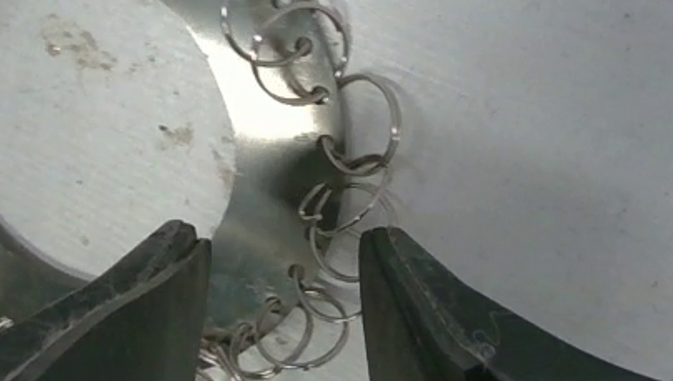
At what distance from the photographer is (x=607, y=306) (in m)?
0.168

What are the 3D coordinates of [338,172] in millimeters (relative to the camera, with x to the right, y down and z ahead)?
(0, -4, 171)

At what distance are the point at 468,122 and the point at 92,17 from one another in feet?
0.309

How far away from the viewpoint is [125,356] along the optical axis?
81 mm

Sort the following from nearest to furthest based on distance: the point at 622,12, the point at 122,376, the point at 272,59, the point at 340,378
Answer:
the point at 122,376 → the point at 622,12 → the point at 272,59 → the point at 340,378

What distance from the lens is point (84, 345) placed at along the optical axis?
0.264ft

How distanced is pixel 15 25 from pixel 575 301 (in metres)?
0.153

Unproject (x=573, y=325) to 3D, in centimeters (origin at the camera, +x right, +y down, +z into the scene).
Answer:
(5.4, 3.1, 17.1)

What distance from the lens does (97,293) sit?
9.9cm

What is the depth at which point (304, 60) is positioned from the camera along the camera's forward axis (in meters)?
0.164

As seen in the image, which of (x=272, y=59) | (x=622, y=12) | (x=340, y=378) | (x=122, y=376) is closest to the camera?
(x=122, y=376)

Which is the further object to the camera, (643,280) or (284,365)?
(284,365)

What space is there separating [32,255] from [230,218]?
2.57 inches

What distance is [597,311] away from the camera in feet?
0.553

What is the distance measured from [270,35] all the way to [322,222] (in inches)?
1.82

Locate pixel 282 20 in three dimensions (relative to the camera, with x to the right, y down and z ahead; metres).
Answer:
(-0.012, -0.039, 0.162)

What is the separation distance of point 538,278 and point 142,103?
10.4 cm

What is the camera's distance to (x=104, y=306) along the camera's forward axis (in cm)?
9.4

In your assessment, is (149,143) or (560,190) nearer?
(560,190)

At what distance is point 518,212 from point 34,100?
4.94 inches

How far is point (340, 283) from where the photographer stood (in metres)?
0.182

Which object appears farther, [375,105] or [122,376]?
[375,105]

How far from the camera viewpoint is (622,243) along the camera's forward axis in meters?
0.162
